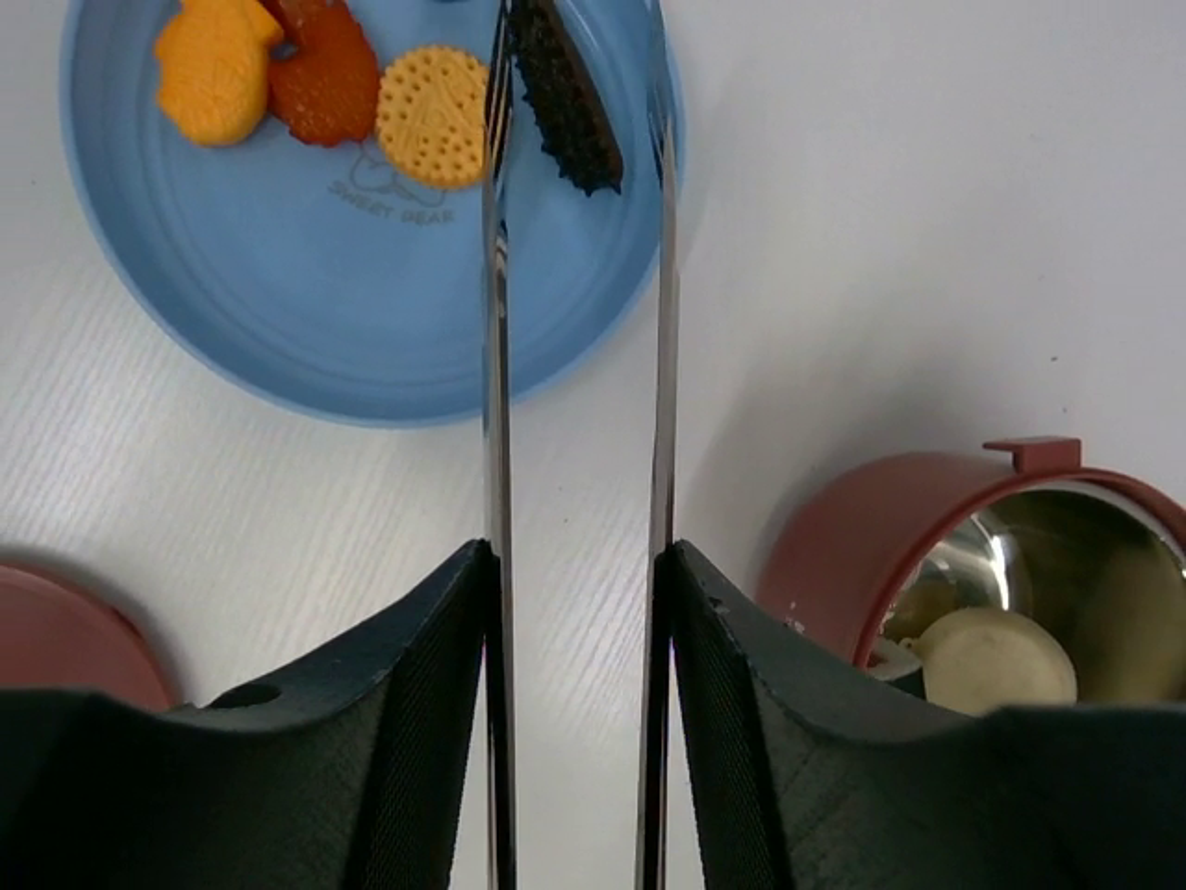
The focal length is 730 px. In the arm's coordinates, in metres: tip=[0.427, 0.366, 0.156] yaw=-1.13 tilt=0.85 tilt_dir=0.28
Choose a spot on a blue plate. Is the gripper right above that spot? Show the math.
Blue plate: at (306, 269)
Where the gripper would land: (515, 489)
Offset right in the picture: about -0.075 m
Offset up in the picture: about 0.080 m
Picture right, in the arm's axes = (cos(yaw), sin(yaw)) = (cos(-1.13), sin(-1.13)) = (0.427, -0.904)
Picture up, in the arm's axes = (-sin(yaw), cos(yaw)) = (0.904, 0.427)
Move = offset right * picture right + offset up * picture up = -0.075 * (0.427, -0.904) + 0.080 * (0.904, 0.427) = (0.040, 0.102) m
Target = tip + move = (0.427, 0.366) + (0.040, 0.102) = (0.467, 0.468) m
Length of the move = sqrt(0.040^2 + 0.102^2) = 0.110 m
Lined up (within 0.02 m)? 0.110 >= 0.02, so no
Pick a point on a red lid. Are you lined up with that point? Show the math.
Red lid: at (63, 638)
Where the gripper would land: (515, 489)
Offset right in the picture: about -0.158 m
Offset up in the picture: about -0.051 m
Picture right, in the arm's axes = (cos(yaw), sin(yaw)) = (cos(-1.13), sin(-1.13)) = (0.427, -0.904)
Picture up, in the arm's axes = (-sin(yaw), cos(yaw)) = (0.904, 0.427)
Move = offset right * picture right + offset up * picture up = -0.158 * (0.427, -0.904) + (-0.051) * (0.904, 0.427) = (-0.114, 0.121) m
Target = tip + move = (0.427, 0.366) + (-0.114, 0.121) = (0.313, 0.487) m
Length of the move = sqrt((-0.114)^2 + 0.121^2) = 0.166 m
Lined up (within 0.02 m)? 0.166 >= 0.02, so no
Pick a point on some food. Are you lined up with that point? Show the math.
Food: at (212, 47)
Where the gripper would land: (515, 489)
Offset right in the picture: about -0.101 m
Offset up in the picture: about 0.146 m
Picture right, in the arm's axes = (cos(yaw), sin(yaw)) = (cos(-1.13), sin(-1.13)) = (0.427, -0.904)
Picture up, in the arm's axes = (-sin(yaw), cos(yaw)) = (0.904, 0.427)
Move = offset right * picture right + offset up * picture up = -0.101 * (0.427, -0.904) + 0.146 * (0.904, 0.427) = (0.089, 0.154) m
Target = tip + move = (0.427, 0.366) + (0.089, 0.154) = (0.516, 0.520) m
Length of the move = sqrt(0.089^2 + 0.154^2) = 0.178 m
Lined up (within 0.02 m)? 0.178 >= 0.02, so no
